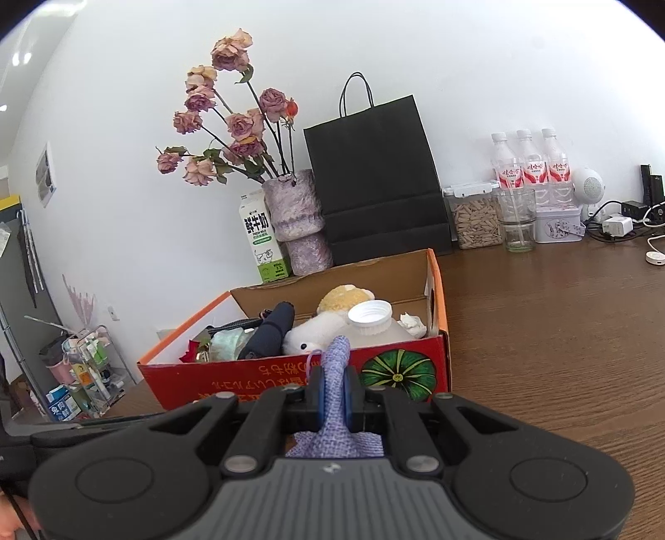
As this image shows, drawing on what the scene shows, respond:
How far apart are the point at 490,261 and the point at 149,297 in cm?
125.7

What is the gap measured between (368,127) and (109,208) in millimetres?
1157

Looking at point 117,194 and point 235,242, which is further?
point 117,194

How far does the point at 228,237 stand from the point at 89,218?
3.046 ft

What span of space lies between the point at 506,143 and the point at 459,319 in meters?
0.445

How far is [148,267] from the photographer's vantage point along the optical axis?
109.0 cm

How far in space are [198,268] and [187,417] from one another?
1.021 meters

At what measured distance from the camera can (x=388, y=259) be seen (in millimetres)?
412

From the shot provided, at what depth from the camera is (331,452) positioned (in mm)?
89

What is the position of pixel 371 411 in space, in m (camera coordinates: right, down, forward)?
(0.012, 0.035, 0.092)

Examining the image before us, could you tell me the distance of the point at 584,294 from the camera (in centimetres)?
29.1

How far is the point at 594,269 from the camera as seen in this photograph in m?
0.335

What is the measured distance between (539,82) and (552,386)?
2.196ft

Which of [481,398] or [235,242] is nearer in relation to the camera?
[481,398]

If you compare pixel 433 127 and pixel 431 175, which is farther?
pixel 433 127

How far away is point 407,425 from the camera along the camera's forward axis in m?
0.072

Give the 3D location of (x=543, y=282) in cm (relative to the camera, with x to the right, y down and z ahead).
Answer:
(29.0, -2.4, 35.5)

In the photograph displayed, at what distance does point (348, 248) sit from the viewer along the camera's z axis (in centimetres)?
65.8

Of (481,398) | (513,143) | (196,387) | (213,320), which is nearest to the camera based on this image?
(481,398)

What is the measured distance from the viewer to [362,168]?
1.921 ft

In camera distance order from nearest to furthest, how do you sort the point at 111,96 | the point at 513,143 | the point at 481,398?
the point at 481,398, the point at 513,143, the point at 111,96

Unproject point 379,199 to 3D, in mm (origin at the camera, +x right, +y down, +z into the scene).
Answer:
(93, -203, 595)

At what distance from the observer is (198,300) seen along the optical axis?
3.466 ft
